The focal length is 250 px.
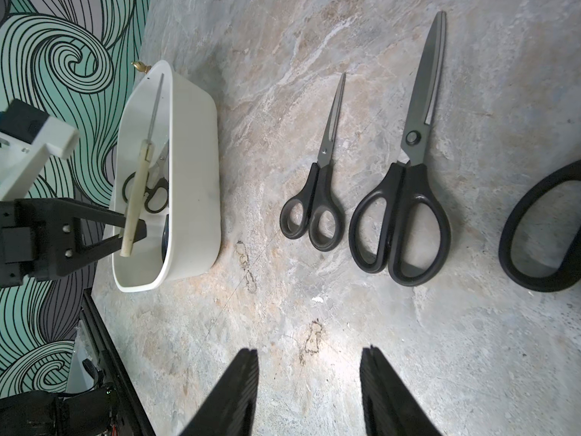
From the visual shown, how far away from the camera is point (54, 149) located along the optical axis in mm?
257

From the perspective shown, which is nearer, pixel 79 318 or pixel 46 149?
pixel 46 149

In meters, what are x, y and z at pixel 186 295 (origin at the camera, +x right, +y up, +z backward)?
(-0.137, -0.096, -0.348)

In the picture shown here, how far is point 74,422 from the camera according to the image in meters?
0.400

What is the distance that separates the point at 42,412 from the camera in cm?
38.2

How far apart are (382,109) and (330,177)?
61mm

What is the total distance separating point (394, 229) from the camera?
0.166 meters

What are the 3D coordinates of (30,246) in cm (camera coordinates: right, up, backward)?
(-22.0, -2.3, -22.8)

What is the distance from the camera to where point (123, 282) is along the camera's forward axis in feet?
1.062

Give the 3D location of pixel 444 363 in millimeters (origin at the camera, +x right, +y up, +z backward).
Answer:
(92, -81, -147)

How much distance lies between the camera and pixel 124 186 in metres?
0.353

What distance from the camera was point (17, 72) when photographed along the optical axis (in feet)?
1.612

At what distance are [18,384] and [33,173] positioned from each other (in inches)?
26.25

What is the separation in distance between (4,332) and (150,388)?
44.6cm

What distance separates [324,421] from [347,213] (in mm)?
152

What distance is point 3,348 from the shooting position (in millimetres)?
586

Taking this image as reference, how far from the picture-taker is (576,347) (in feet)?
0.371

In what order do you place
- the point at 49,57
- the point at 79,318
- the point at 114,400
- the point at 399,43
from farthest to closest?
the point at 79,318 > the point at 49,57 > the point at 114,400 > the point at 399,43

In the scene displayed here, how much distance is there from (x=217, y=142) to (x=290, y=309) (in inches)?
8.20

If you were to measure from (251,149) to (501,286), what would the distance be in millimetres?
242

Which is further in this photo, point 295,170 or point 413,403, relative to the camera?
point 295,170

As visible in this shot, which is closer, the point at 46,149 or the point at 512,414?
the point at 512,414

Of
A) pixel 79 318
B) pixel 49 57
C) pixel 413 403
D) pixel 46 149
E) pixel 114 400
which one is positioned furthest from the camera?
pixel 79 318
